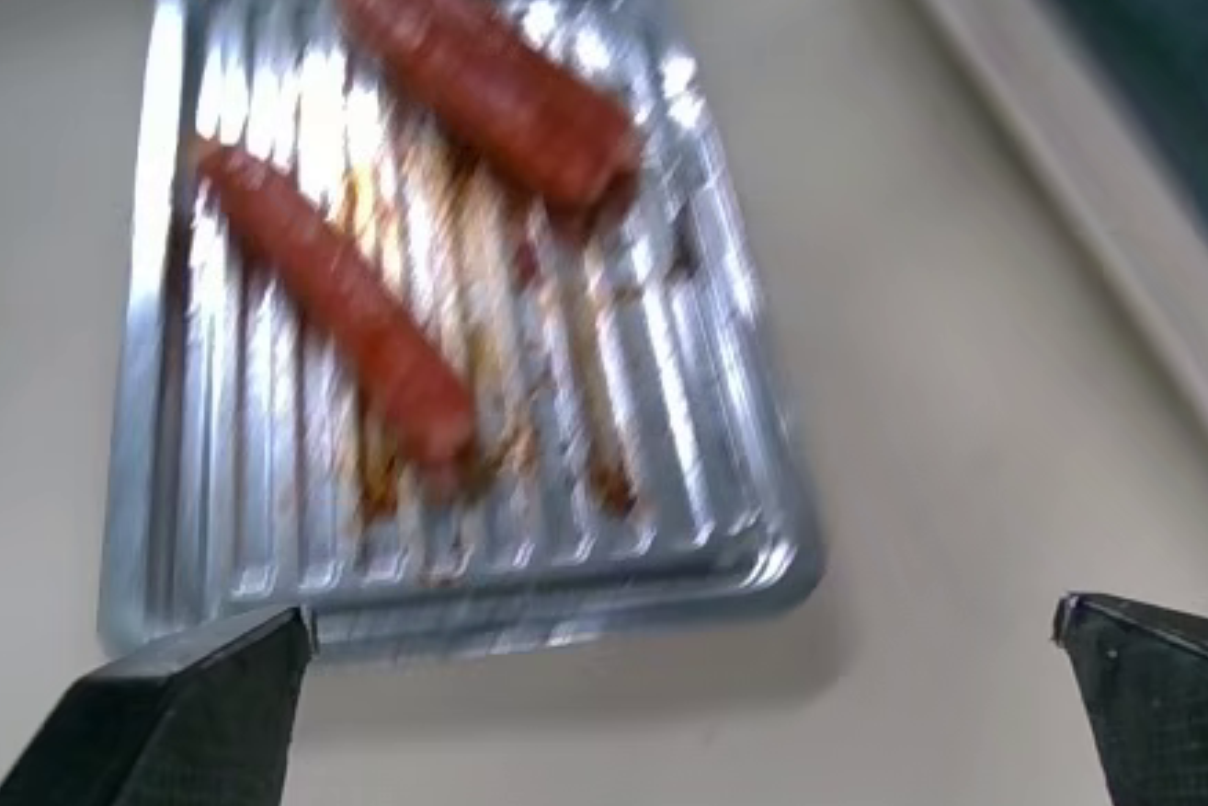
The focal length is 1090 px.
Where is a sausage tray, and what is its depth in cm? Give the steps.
Location: (641, 495)
Endpoints: (126, 300), (758, 287)
Apparent span = √((758 − 126)² + (300 − 287)²) = 632 px
Actual span ≈ 14.6 cm
Distance from the camera = focal length × actual span / apparent span = 1090 × 14.6 / 632 = 25.2 cm
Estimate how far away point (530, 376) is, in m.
0.250
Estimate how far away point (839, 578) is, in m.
0.249
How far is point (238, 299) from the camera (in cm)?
24.5
